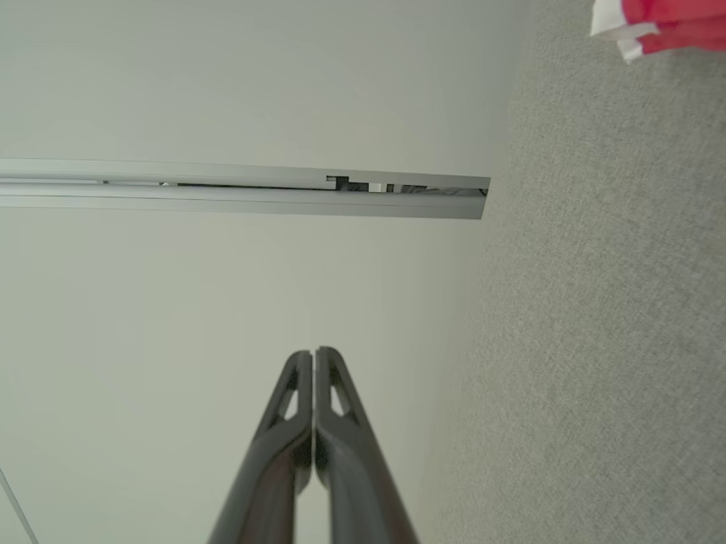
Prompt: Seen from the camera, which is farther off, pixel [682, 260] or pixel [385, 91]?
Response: Pixel [385, 91]

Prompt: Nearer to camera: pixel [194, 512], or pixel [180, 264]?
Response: Pixel [180, 264]

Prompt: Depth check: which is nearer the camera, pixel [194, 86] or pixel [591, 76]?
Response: Pixel [591, 76]

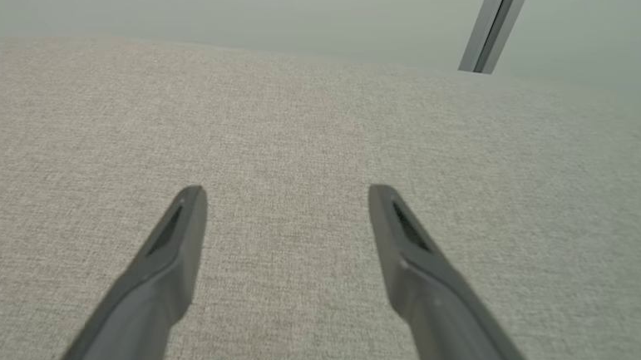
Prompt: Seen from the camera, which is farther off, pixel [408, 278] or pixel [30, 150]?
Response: Pixel [30, 150]

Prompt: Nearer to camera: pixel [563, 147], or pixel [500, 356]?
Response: Pixel [500, 356]

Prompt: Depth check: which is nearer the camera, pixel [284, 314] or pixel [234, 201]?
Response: Pixel [284, 314]

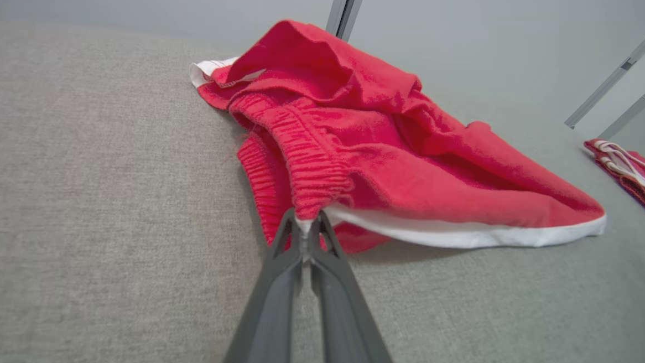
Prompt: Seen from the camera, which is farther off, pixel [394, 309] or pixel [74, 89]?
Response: Pixel [74, 89]

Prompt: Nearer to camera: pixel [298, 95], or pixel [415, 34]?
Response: Pixel [298, 95]

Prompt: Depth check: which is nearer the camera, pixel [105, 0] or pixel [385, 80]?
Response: Pixel [385, 80]

